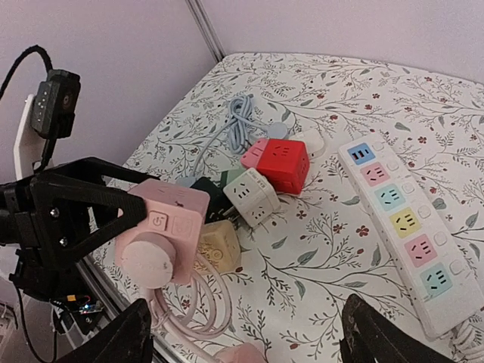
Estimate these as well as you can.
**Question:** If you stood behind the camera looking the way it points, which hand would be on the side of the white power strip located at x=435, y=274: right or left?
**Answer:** right

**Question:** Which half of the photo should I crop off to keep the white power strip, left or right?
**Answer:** left

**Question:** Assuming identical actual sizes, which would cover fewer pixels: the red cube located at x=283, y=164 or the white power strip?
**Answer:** the red cube

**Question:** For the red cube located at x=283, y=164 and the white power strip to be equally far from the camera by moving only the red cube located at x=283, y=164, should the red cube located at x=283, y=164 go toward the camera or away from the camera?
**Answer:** toward the camera

